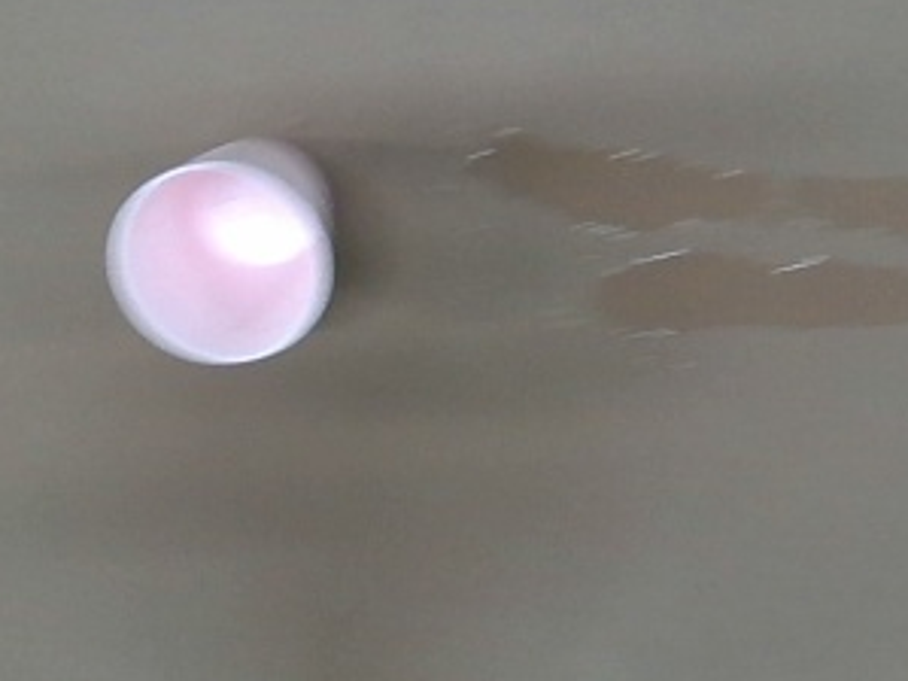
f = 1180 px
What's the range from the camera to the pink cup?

approx. 49.6 centimetres

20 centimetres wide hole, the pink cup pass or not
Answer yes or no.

yes

